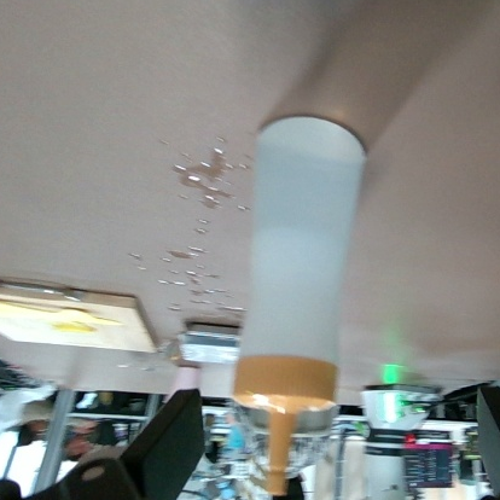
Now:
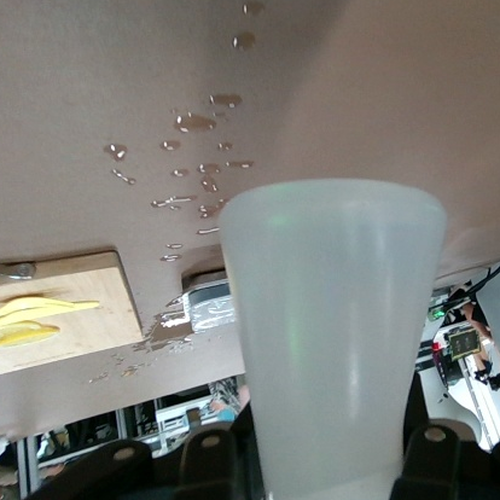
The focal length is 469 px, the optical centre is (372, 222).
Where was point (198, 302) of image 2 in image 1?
[191, 343]
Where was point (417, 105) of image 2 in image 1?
hidden
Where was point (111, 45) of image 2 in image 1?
[131, 222]
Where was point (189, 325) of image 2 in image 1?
hidden
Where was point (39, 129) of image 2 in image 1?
[95, 242]
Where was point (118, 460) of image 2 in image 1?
on the gripper
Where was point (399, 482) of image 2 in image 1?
on the gripper
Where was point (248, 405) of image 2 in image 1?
on the gripper
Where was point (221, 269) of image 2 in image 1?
[213, 325]
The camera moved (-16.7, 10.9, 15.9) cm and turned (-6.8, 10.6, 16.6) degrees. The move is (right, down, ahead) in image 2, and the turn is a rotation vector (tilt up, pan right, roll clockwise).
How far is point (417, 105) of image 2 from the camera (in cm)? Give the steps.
Match in image 1: hidden, so can't triangulate
Estimated depth: about 35.2 cm
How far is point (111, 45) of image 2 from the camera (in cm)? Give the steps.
Match in image 1: (131, 222)
Lens distortion: small
Without the rotation = (131, 222) rotated by (6.8, -10.6, -16.6) degrees = (13, 254)
Parallax in y = 254 - 45 = 209 px
Pixels from centre = 254 - 222 = 32 px
Depth = (focal length * move down - pixels from centre * move ahead) / parallax = (469 * 10.9 - 32 * 15.9) / 209 = (5112.1 - 508.8) / 209 = 4603.3 / 209 = 22.0 cm
